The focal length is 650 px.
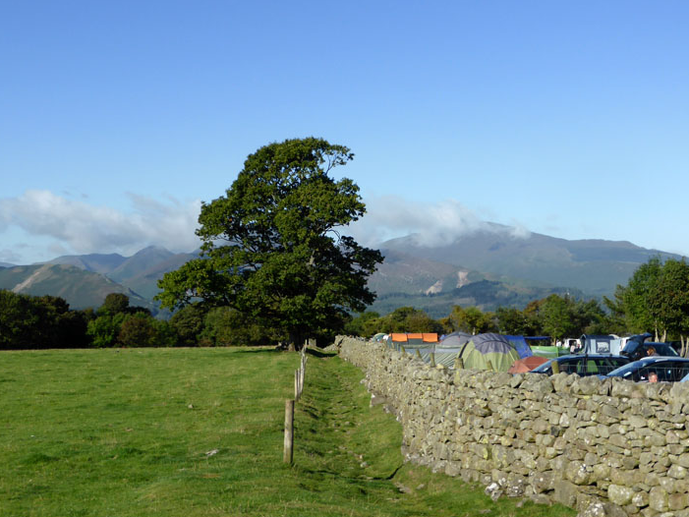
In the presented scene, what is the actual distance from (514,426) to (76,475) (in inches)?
402

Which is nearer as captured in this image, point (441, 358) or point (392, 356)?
point (392, 356)

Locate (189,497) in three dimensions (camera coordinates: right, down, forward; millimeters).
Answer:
(-2939, 4532, 12348)

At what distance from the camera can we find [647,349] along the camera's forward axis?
34.9 metres

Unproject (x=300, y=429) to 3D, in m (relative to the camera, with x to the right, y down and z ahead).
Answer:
(-1.41, 5.43, 20.78)

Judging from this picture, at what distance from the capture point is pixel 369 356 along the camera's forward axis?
35.9m

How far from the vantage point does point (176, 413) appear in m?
24.0

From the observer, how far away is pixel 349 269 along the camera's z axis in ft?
171

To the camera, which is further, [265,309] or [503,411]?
[265,309]

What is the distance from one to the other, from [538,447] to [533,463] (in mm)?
350

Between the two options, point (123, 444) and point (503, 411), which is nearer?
point (503, 411)

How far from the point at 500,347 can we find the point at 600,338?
1781 centimetres

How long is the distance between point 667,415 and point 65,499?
1155cm

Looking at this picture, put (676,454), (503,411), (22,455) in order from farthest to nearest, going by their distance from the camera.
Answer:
(22,455) → (503,411) → (676,454)

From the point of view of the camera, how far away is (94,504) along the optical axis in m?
12.9

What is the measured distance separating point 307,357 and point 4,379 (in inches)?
797

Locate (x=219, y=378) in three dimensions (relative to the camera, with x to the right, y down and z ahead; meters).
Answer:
(-6.56, 6.33, 34.37)

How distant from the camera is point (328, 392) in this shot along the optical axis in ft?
104

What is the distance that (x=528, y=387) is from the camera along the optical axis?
13593 mm

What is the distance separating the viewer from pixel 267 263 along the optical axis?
49049mm

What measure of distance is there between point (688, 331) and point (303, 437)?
5319 centimetres

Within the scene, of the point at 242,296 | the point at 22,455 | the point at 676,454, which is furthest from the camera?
the point at 242,296

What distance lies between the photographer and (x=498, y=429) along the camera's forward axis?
14.3 metres
